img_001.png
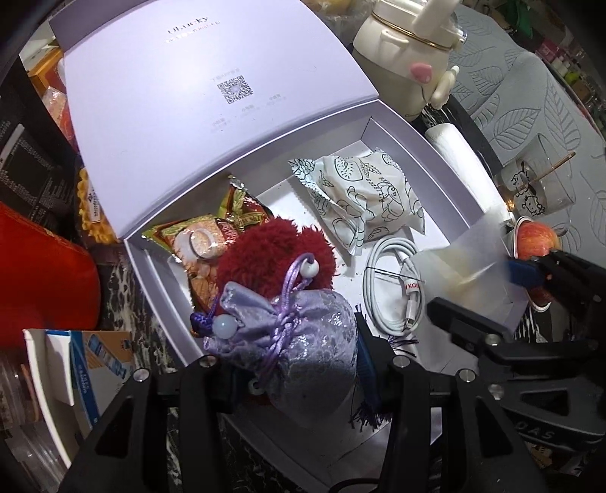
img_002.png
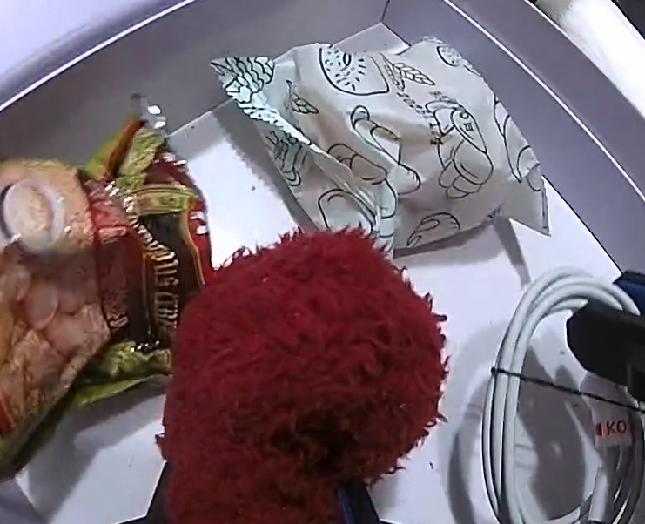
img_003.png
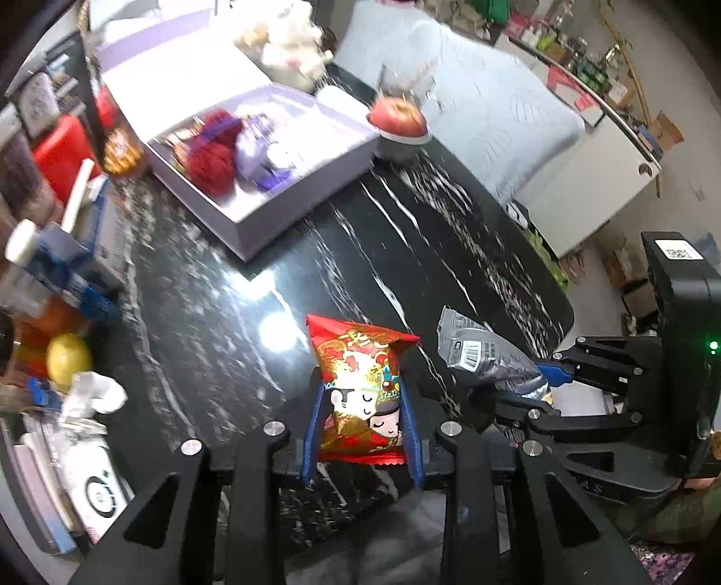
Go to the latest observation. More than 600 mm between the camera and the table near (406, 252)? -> no
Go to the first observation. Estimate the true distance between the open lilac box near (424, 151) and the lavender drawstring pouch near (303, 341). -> 173 mm
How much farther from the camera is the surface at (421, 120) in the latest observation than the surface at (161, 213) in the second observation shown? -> 187 mm
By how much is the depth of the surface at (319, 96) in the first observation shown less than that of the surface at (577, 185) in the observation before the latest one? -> 50 mm
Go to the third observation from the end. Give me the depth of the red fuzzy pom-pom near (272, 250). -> 98 mm
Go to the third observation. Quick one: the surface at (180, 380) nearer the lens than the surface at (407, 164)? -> yes
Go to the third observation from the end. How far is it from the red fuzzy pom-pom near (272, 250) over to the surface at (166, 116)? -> 112 mm
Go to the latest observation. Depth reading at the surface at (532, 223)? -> 1469 mm
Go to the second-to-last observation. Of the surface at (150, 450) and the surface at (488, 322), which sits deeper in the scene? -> the surface at (488, 322)
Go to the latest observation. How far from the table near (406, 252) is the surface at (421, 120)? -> 191 mm
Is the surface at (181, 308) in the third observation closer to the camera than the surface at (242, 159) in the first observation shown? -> no
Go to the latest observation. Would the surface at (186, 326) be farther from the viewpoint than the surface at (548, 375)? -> yes
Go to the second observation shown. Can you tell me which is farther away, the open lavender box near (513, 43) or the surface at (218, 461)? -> the open lavender box near (513, 43)
